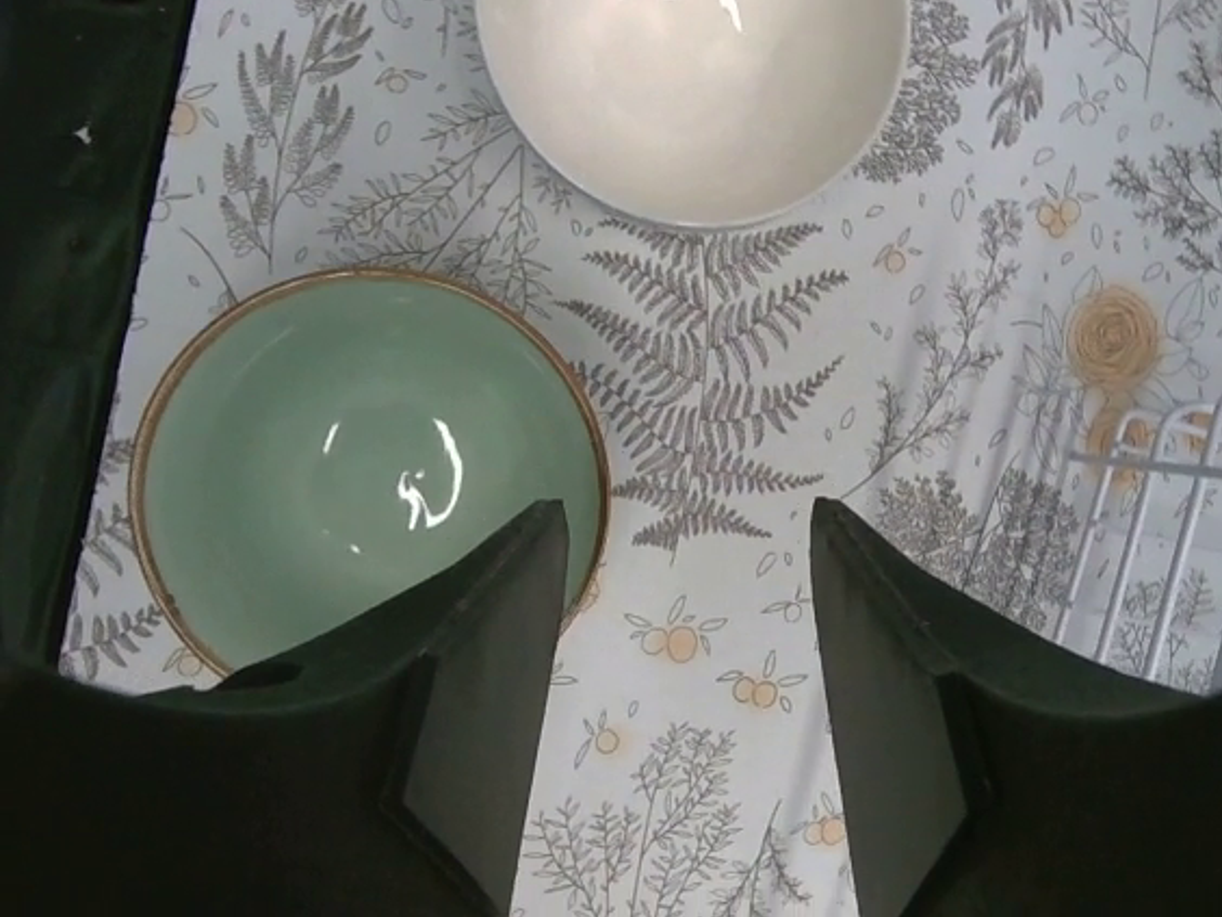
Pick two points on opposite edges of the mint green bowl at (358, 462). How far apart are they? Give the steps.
Physical size ≈ 11.7 cm
Edges: (131, 498), (593, 420)
Size in pixels = √((593 − 131)² + (498 − 420)²) = 469 px
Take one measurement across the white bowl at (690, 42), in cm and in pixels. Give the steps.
Physical size ≈ 11.4 cm
Edges: (484, 54), (906, 54)
Size in pixels = 906 − 484 = 422 px
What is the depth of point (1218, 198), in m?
0.327
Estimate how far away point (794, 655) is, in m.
0.310
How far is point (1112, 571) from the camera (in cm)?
33.1
